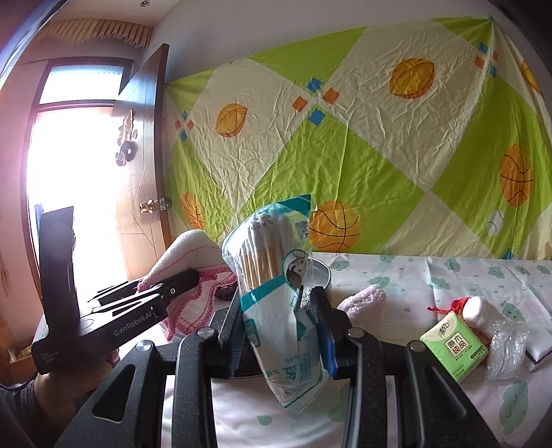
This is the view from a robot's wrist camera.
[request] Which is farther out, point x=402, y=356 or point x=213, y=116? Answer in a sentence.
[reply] When point x=402, y=356 and point x=213, y=116 are compared by camera distance, the farther is point x=213, y=116.
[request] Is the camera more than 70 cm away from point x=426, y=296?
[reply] no
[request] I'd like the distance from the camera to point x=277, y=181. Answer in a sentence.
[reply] The range from the camera to point x=277, y=181 is 58.3 cm.
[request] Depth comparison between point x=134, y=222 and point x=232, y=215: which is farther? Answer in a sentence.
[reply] Between point x=134, y=222 and point x=232, y=215, the more distant from the lens is point x=134, y=222.
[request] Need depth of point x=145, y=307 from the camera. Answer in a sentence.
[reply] Along the camera's viewing axis, point x=145, y=307 is 11.9 cm out.
